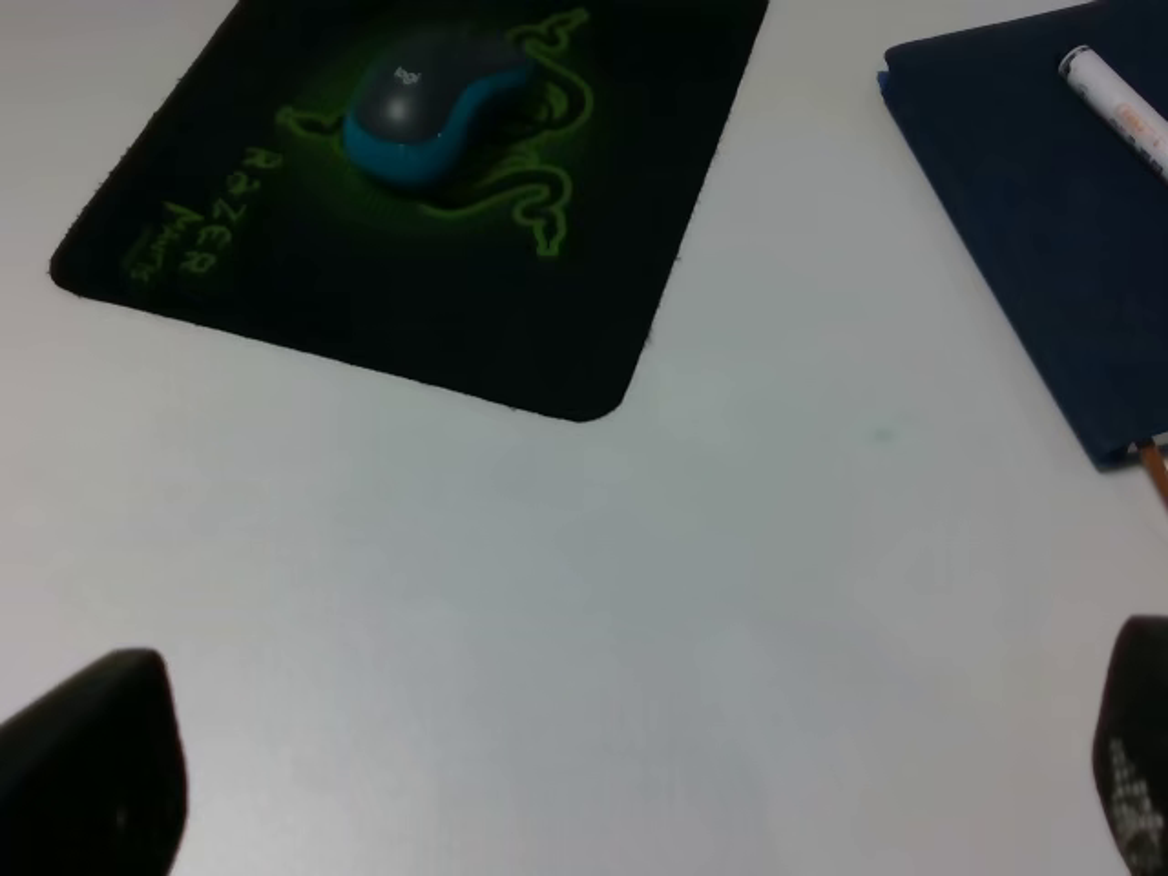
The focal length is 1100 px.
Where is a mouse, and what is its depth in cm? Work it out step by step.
Pixel: (424, 95)
Opposite edges: (379, 56), (470, 135)
Size in the image = sqrt((470 - 379)**2 + (135 - 56)**2) = 121 px
Real size ~ 5.1 cm
Distance from the camera = focal length * real size / size in the image = 1100 * 5.1 / 121 = 46.4 cm
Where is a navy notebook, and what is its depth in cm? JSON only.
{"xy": [1055, 208], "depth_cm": 43.6}
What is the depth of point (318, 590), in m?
0.379
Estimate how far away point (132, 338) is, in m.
0.439
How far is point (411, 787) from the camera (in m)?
0.343
